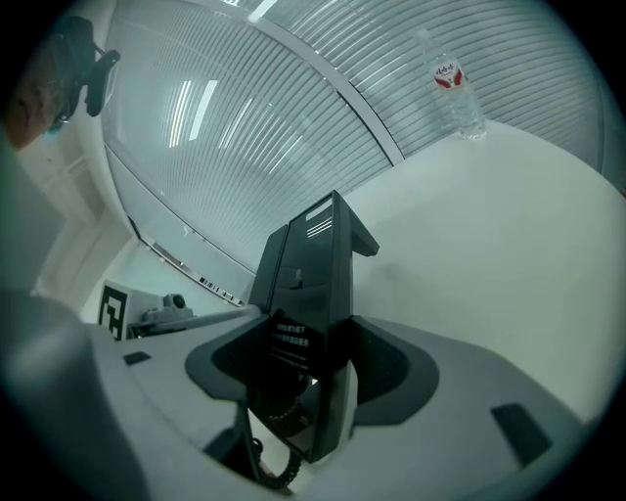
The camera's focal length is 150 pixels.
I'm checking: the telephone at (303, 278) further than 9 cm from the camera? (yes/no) yes
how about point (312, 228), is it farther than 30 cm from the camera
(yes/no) no
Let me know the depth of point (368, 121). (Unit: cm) 28.0
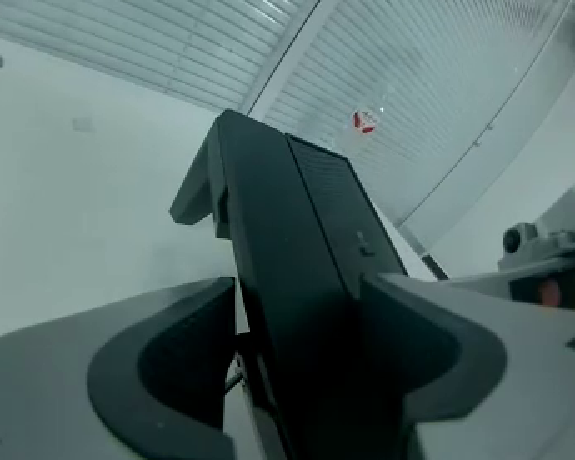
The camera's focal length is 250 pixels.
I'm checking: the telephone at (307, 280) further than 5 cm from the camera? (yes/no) yes
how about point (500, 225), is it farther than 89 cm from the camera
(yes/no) yes
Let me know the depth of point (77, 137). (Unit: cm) 20.6
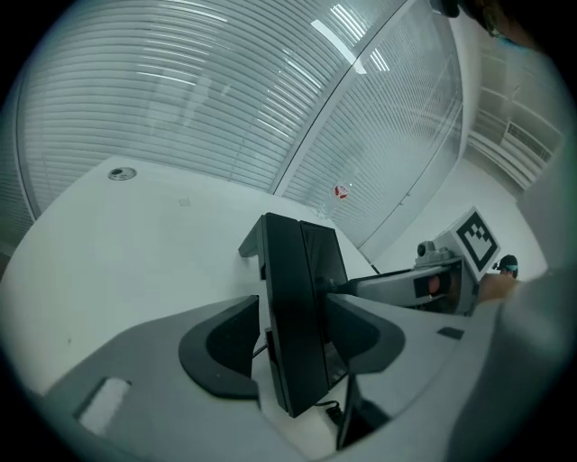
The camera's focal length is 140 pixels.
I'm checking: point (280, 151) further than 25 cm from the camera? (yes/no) yes
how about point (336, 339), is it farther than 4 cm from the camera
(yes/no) yes
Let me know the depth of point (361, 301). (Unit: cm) 6.6
